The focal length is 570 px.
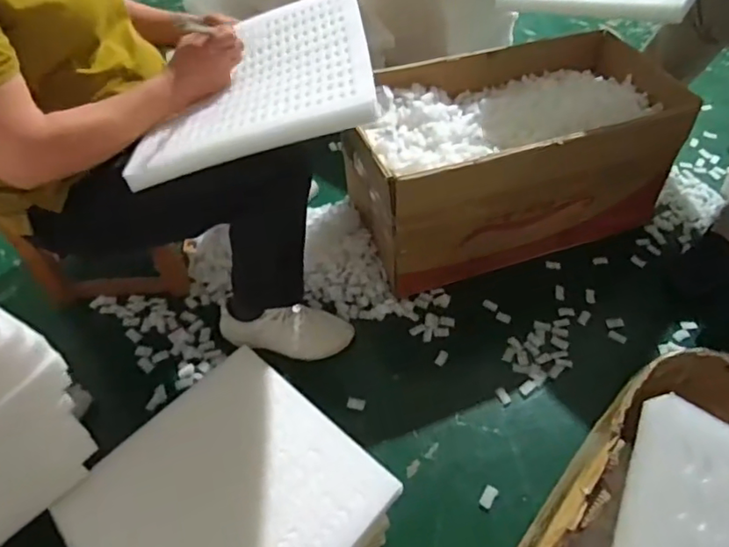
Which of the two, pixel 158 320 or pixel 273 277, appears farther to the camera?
pixel 158 320

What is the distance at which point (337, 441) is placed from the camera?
33.92 inches

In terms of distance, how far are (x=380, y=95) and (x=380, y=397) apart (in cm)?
55.9

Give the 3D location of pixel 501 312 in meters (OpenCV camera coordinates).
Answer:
(0.265, 0.071, 1.083)

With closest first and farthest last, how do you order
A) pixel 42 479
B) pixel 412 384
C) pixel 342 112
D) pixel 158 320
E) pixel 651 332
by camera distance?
pixel 342 112 → pixel 42 479 → pixel 412 384 → pixel 158 320 → pixel 651 332

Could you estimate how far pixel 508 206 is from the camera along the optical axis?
1.126 meters

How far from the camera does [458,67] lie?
1107 mm

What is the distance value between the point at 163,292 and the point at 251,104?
520 mm

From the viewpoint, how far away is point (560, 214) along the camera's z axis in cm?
118.7

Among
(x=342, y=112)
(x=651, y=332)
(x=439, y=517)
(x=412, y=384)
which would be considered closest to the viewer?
(x=342, y=112)

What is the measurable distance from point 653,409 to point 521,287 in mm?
719

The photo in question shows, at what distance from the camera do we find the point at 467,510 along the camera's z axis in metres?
0.877

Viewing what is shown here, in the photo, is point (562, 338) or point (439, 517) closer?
point (439, 517)

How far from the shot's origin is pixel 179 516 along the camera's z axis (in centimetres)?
82.8

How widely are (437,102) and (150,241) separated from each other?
1.943ft

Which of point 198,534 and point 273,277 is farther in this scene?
point 273,277

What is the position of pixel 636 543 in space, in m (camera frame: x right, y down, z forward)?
(0.171, 0.167, 0.361)

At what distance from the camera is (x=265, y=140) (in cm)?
72.4

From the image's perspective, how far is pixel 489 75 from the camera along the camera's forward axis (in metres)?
1.132

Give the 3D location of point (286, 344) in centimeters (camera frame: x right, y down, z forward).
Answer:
(-13.2, 12.1, 103.1)

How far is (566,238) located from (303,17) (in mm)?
735

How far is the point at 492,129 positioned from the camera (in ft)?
3.545

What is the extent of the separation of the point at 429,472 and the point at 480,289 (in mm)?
369
